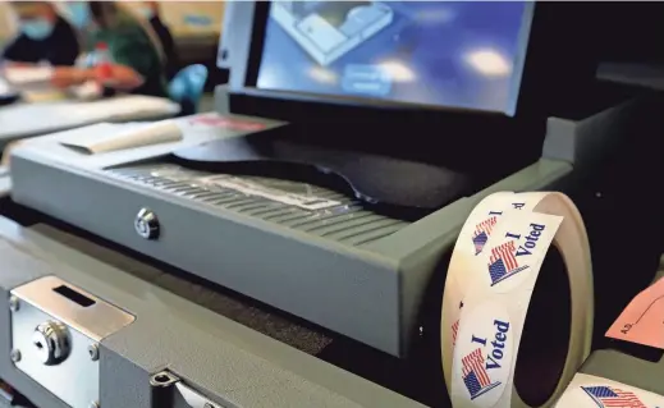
1. What's the distance to the gray machine housing located at <278, 248> from the camera position? I need it in millimeters. Leave out the unit.
798
